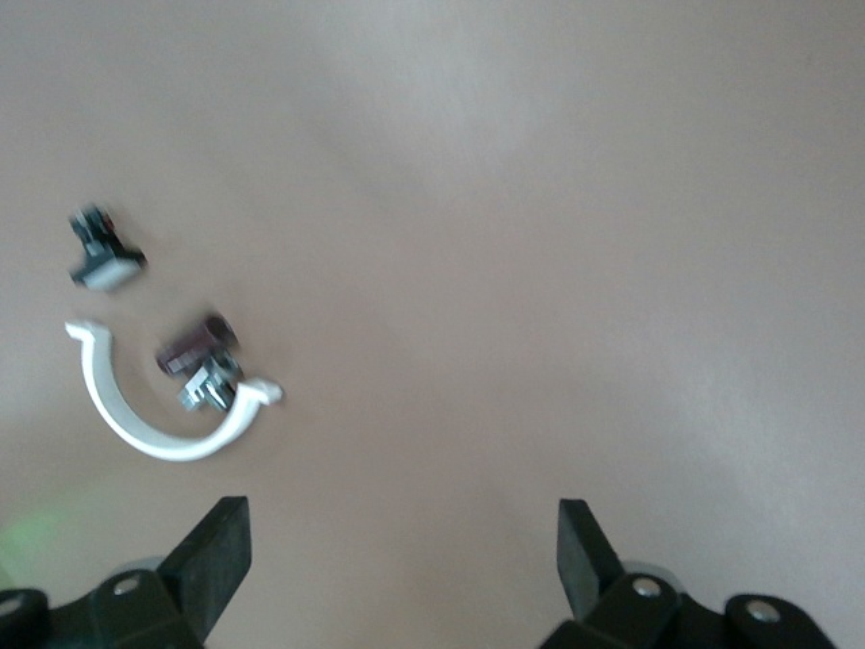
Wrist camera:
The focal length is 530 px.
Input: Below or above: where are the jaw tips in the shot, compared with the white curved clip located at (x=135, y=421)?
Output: Below
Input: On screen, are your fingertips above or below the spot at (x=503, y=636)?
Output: Above
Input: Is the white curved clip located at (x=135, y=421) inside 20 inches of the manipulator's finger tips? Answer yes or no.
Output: Yes
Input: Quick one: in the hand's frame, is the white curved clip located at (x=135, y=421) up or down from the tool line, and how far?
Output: Down by 1.9 inches
